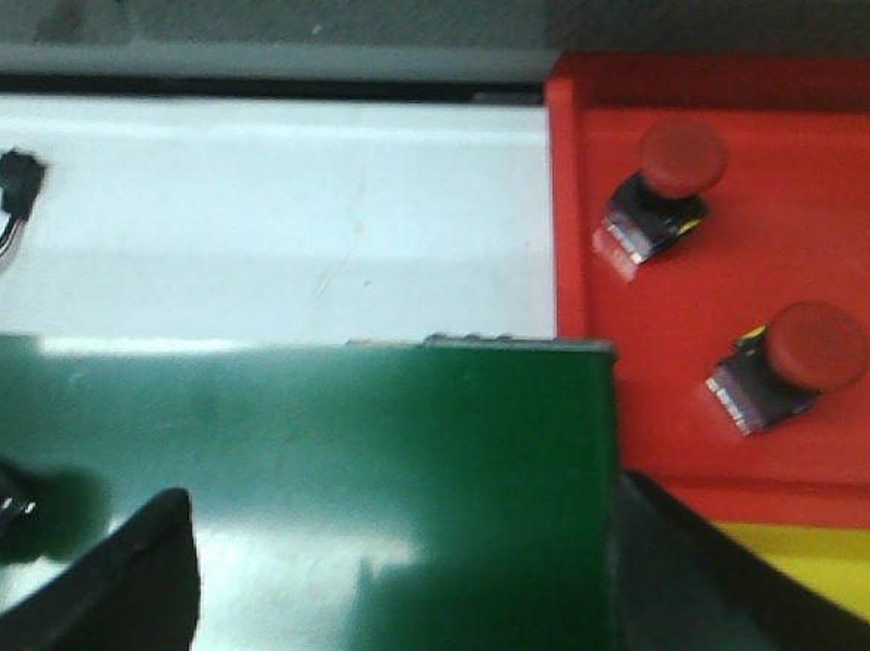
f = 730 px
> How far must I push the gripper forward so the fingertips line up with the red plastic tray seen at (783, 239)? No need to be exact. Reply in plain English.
To be level with the red plastic tray seen at (783, 239), the gripper must still advance 28 centimeters.
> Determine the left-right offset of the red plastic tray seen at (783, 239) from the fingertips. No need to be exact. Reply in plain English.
In the left-right direction, the red plastic tray seen at (783, 239) is displaced from the claw by 20 centimeters to the right.
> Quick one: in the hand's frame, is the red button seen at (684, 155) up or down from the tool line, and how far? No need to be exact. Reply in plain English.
The up/down offset of the red button seen at (684, 155) from the tool axis, in the gripper frame, is 3 centimeters up.
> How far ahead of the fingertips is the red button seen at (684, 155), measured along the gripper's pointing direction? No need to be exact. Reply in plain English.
Projected onto the approach axis, the distance from the fingertips to the red button seen at (684, 155) comes to 23 centimeters.
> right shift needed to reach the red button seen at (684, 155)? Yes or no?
Yes
